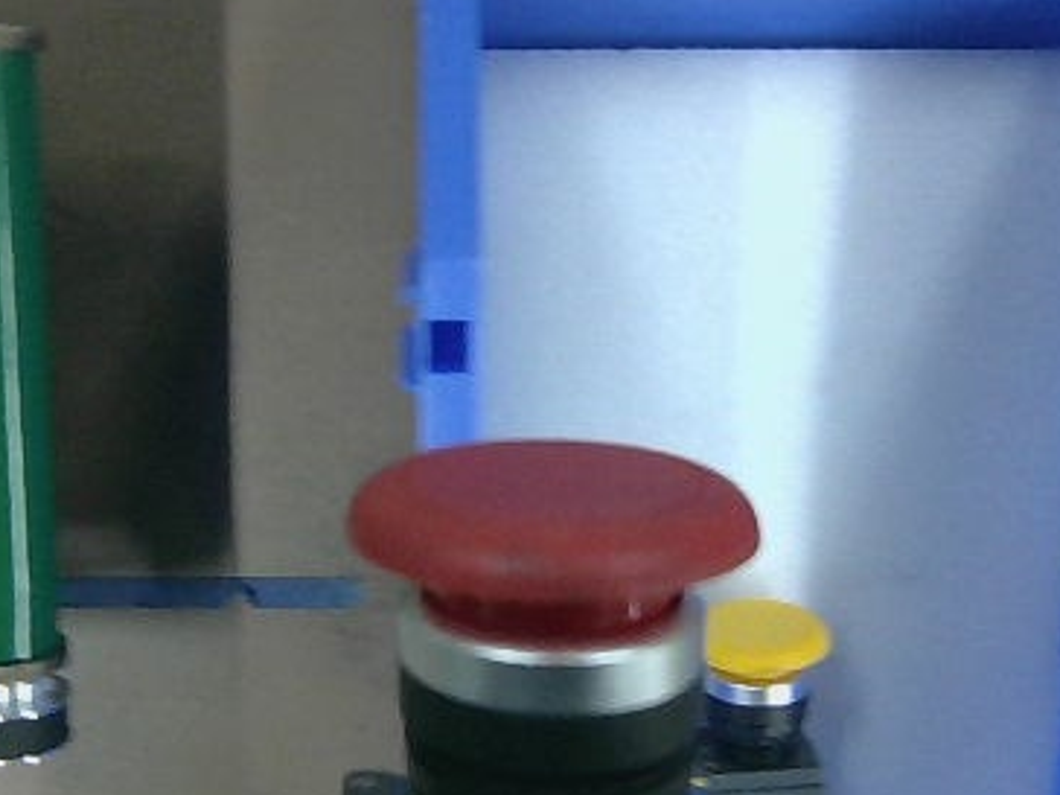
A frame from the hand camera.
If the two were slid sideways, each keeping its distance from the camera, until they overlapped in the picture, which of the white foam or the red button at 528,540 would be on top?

the red button

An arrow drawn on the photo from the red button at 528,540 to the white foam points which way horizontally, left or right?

right

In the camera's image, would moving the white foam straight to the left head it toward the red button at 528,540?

yes

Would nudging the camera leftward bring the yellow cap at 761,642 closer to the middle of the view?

no

